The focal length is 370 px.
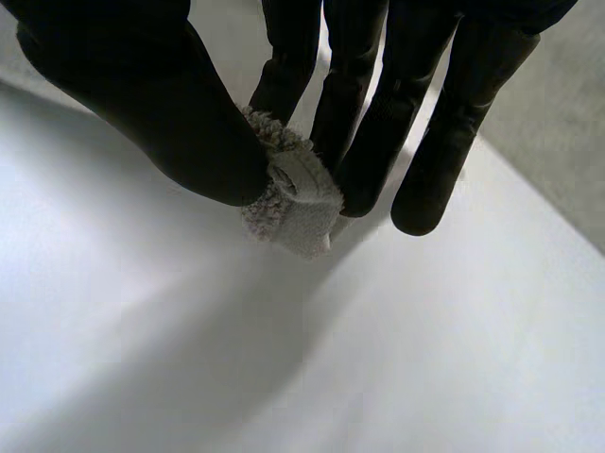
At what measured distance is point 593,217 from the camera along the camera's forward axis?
58.5 cm

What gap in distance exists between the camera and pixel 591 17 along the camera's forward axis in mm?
499

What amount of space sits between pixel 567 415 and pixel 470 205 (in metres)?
0.253

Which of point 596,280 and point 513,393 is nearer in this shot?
point 513,393

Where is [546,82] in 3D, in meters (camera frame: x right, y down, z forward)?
(0.373, -0.213, 0.555)

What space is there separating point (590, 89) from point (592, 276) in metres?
0.271

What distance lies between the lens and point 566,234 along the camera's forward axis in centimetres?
57.7

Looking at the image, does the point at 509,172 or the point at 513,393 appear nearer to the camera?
the point at 513,393

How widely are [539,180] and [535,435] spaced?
42.2 centimetres

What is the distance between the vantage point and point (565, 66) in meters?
0.534

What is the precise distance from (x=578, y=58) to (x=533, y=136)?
0.118 m

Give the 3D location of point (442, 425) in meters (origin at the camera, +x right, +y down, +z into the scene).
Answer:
(0.118, 0.165, 0.302)

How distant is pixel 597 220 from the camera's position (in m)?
0.583

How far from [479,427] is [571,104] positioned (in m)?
0.490

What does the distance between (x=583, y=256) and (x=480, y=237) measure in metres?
0.232

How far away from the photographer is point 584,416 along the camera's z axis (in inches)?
14.89

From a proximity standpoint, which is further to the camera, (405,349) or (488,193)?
(488,193)

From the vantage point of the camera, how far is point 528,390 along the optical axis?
36.2 cm

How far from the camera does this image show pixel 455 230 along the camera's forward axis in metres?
0.444

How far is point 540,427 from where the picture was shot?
347 mm

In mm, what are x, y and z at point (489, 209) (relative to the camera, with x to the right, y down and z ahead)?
(261, -18, 509)
